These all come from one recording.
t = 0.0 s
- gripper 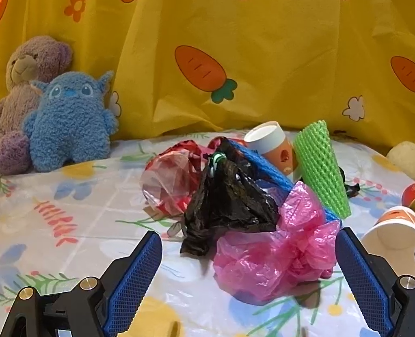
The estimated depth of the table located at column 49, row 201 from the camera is 31 cm.
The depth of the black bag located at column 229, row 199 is 17 cm.
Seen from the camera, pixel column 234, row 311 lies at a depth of 17 cm.
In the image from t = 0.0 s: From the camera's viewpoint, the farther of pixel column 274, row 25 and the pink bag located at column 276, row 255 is pixel column 274, row 25.
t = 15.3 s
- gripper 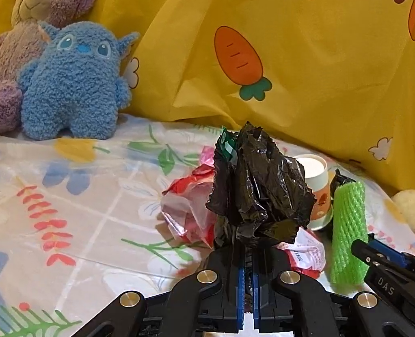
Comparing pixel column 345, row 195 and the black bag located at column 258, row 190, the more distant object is pixel column 345, row 195.
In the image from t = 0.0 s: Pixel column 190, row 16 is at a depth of 47 cm.
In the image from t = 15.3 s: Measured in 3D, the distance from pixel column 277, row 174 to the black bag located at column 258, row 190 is 1 cm.
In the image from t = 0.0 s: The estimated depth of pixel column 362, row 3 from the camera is 42 cm.
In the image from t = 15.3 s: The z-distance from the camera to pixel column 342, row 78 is 38 cm.
